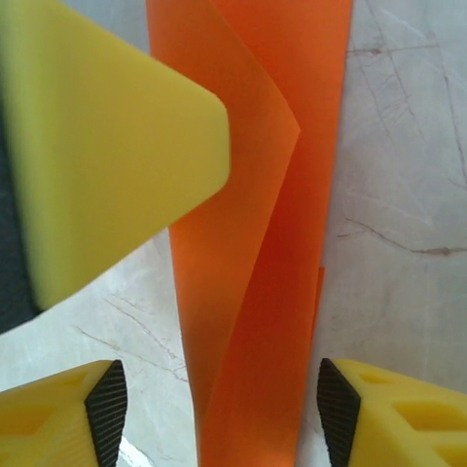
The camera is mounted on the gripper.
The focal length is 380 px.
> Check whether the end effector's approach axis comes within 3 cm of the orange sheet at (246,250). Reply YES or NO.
YES
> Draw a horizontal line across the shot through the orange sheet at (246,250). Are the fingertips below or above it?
In the shot, the fingertips are below the orange sheet at (246,250).
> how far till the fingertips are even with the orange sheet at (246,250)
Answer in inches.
I'd say 1.3 in.
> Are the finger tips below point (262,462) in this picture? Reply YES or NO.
NO.
